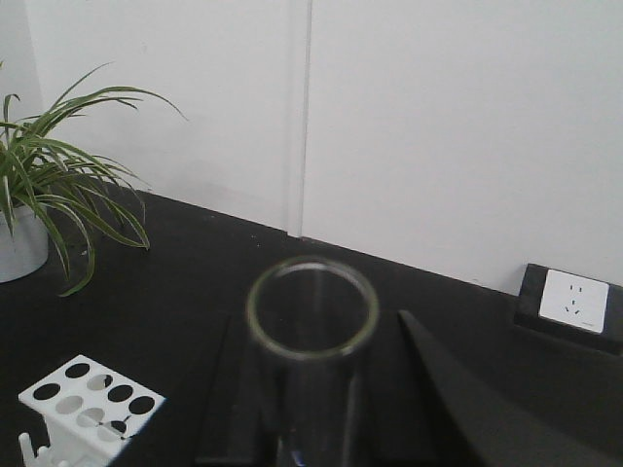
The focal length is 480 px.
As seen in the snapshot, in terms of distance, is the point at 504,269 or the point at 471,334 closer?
the point at 471,334

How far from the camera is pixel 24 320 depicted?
69.6 cm

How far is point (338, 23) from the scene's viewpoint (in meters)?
0.805

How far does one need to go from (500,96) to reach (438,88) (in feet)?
0.310

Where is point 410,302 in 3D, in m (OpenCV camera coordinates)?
(0.163, 0.138, 0.793)

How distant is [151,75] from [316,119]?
1.291ft

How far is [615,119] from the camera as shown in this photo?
676mm

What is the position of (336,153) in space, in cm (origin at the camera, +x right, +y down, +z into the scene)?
(4.6, -12.1, 89.0)

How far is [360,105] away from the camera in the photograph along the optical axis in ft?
2.744

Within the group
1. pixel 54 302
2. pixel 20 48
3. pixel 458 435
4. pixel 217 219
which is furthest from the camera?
pixel 20 48

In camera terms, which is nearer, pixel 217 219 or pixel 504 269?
pixel 504 269

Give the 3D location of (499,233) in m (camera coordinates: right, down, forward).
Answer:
(0.314, 0.026, 0.805)

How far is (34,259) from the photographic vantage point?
31.78 inches

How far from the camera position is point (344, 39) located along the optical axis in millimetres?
809

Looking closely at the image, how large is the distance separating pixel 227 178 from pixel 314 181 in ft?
0.690

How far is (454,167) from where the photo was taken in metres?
0.801

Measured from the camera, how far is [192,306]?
2.450ft

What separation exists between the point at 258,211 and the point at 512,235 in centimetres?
49.9

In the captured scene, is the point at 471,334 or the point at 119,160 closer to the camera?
the point at 471,334

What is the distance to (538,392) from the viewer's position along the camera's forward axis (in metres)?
0.624

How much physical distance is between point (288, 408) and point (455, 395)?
2.9cm

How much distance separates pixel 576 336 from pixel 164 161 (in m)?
0.872

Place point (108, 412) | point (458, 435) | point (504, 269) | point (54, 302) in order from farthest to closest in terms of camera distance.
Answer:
point (504, 269) → point (54, 302) → point (108, 412) → point (458, 435)
